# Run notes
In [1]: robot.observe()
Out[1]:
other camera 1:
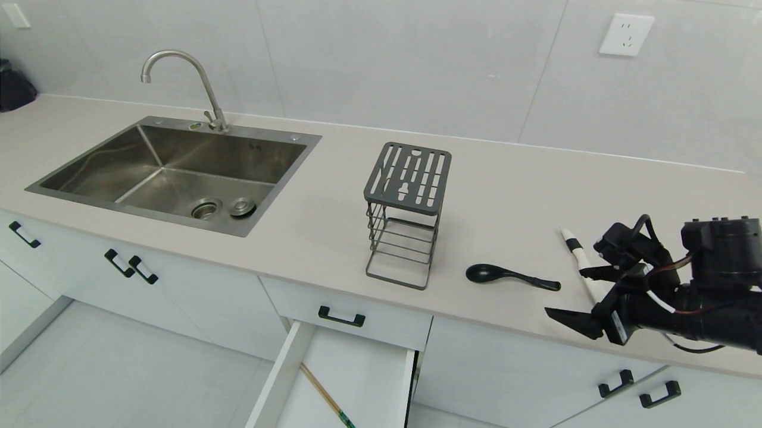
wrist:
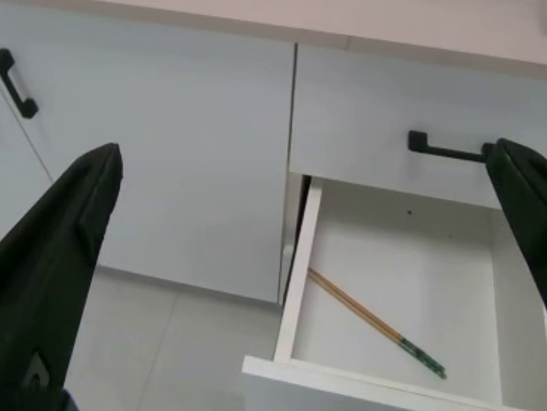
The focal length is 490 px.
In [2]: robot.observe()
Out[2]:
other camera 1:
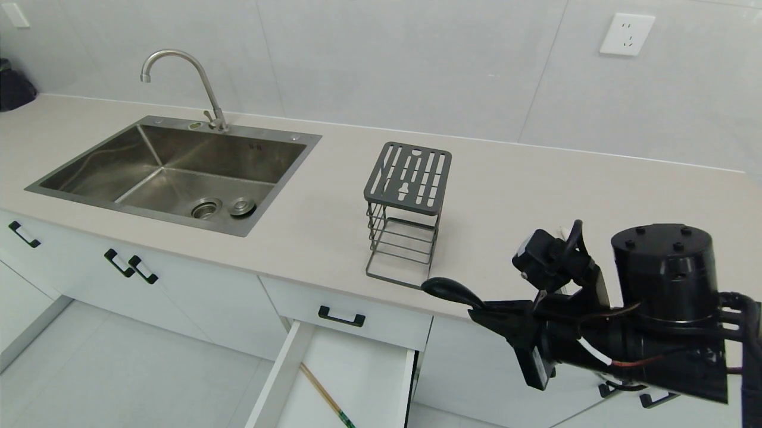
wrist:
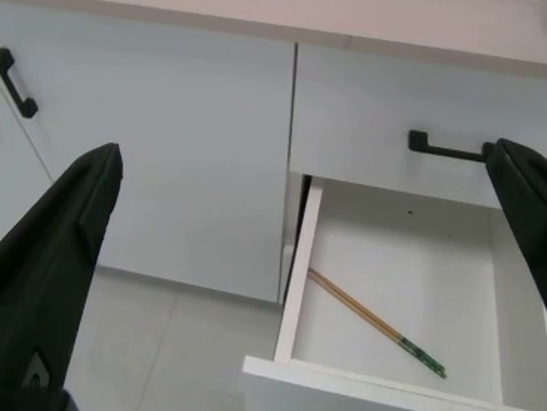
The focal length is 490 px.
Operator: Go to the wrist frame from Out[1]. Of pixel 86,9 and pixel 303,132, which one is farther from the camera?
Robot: pixel 303,132
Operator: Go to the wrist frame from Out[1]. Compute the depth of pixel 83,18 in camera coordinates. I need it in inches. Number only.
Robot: 18.8
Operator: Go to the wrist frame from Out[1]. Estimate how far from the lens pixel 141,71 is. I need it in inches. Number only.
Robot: 20.5
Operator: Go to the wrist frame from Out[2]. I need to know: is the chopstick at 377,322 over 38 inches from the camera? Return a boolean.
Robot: False
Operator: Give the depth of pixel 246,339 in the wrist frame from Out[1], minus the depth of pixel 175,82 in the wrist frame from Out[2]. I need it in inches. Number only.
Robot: 17.1
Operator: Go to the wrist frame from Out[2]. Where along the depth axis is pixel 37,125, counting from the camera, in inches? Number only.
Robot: 25.2
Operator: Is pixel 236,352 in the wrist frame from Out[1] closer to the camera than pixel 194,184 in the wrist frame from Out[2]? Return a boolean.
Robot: False
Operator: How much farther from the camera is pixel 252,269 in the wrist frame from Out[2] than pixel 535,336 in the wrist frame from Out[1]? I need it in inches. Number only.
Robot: 9.3
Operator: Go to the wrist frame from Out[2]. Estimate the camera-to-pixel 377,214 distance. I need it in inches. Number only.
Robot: 29.8
